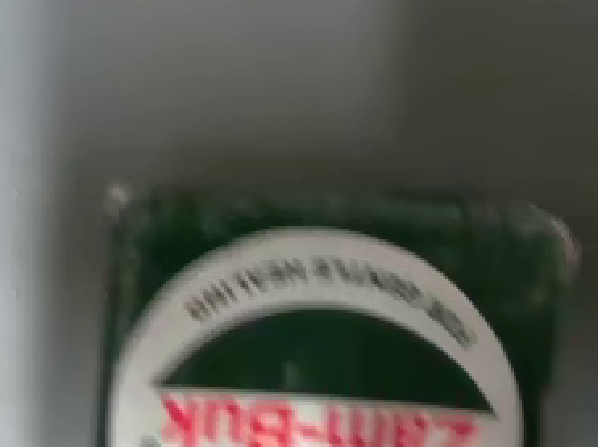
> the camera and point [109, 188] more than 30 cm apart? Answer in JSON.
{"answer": false}
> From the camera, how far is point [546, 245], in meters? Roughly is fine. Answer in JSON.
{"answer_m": 0.12}
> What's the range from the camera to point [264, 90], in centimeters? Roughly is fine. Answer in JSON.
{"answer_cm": 14}
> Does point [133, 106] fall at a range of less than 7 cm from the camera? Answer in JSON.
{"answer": false}
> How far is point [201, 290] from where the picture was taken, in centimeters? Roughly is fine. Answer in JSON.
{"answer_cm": 12}
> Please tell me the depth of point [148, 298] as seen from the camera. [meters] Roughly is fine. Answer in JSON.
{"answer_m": 0.12}
